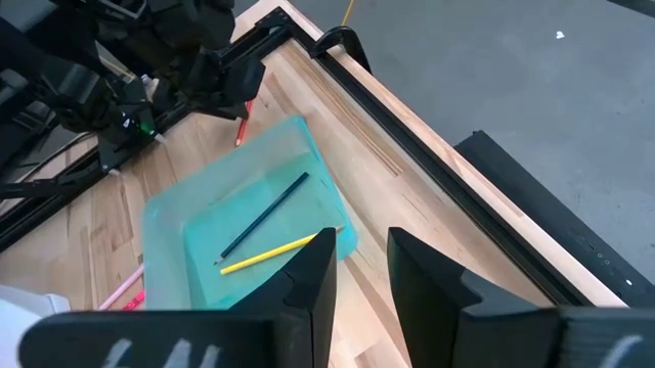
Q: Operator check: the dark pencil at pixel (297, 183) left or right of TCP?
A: Left
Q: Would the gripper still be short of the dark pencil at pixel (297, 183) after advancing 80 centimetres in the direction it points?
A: No
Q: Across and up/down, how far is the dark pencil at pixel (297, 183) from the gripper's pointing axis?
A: Left by 6.3 centimetres, down by 10.5 centimetres
